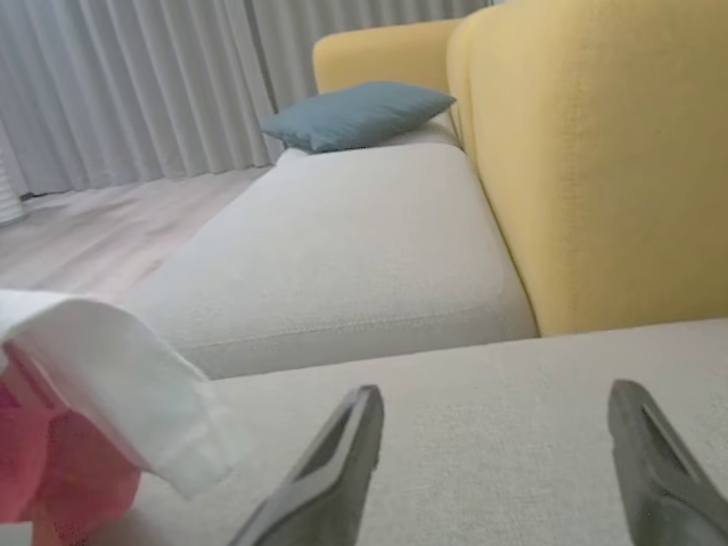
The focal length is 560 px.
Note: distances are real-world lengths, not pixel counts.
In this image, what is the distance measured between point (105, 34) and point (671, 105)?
12.984 feet

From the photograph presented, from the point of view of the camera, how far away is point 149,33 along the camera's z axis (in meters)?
3.793

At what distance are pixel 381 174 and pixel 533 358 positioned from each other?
2.924 feet

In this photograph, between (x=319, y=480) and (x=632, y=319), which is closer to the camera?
(x=319, y=480)

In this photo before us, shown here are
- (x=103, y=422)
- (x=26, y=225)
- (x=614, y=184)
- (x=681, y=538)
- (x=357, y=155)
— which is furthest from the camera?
(x=26, y=225)

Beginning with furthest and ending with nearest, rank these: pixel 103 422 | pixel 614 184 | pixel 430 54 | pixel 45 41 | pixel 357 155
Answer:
pixel 45 41
pixel 430 54
pixel 357 155
pixel 614 184
pixel 103 422

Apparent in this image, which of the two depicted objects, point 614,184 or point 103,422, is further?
point 614,184

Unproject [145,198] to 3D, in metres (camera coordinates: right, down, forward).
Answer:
(-1.173, -0.387, 3.493)

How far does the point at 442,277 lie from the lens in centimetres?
70.7

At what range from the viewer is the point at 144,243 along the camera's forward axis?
2.602 meters

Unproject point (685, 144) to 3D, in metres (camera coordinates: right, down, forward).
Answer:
(0.294, -0.123, 0.491)

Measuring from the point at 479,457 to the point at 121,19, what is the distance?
4.048 metres

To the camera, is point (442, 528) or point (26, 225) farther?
point (26, 225)

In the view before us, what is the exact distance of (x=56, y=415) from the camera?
0.189 m

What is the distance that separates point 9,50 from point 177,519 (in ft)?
14.156

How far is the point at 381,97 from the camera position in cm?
185.0

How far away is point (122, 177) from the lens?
4.124 metres

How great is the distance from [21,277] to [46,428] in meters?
2.529

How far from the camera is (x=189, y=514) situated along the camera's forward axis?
0.336 meters

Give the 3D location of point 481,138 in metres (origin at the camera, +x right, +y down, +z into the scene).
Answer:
(0.269, -0.307, 1.310)

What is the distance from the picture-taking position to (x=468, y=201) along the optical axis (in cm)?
104.3

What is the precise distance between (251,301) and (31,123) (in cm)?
393.5

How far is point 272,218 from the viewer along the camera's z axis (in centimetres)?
103.8
